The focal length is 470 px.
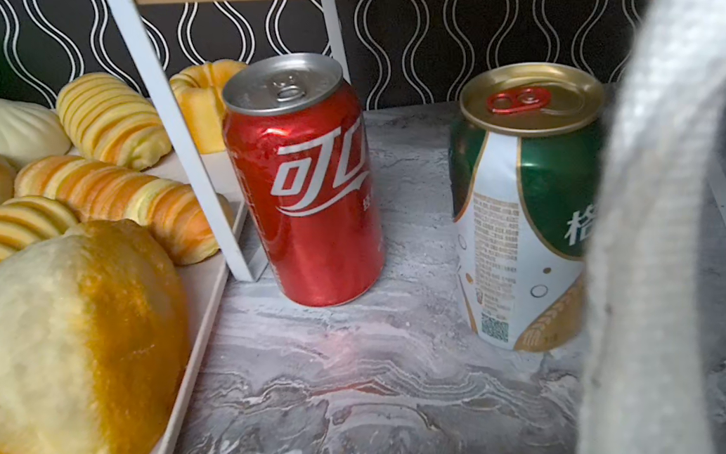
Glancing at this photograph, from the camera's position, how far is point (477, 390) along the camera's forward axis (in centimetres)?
21.7

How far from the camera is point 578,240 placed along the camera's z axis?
0.18 meters

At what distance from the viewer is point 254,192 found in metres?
0.22

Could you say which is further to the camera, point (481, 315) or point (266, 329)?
point (266, 329)

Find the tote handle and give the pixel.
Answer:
(673,251)

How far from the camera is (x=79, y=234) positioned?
0.827 ft

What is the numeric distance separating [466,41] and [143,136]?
0.28 meters

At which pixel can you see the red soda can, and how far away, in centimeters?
(304, 179), 21.0 centimeters

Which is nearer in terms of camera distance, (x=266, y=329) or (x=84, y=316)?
(x=84, y=316)

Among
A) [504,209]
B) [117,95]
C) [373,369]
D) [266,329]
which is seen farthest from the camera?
[117,95]

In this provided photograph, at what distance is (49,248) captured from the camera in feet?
0.79

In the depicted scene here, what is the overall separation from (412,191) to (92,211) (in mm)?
213

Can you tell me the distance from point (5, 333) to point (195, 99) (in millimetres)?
234

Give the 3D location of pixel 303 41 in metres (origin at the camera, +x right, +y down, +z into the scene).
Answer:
(-0.053, -0.164, 0.452)

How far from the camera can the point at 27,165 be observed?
1.265ft

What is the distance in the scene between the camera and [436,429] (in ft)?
0.68

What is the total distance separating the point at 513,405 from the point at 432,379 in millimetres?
39

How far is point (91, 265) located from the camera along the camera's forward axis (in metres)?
0.23

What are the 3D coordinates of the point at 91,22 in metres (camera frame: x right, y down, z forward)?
(-0.243, -0.175, 0.457)
